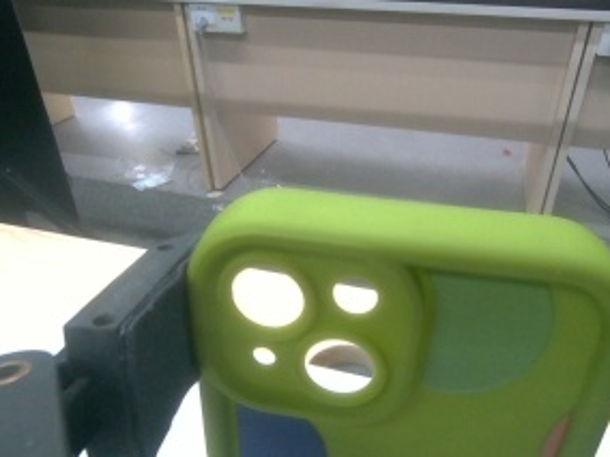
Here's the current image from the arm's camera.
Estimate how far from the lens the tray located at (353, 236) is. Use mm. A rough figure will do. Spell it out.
Not visible

Is pixel (263, 69) more remote from the camera than pixel (587, 119)?
Yes

Now determine: the green case located at (407, 331) or pixel (432, 172), which is farther from the camera?
Pixel (432, 172)

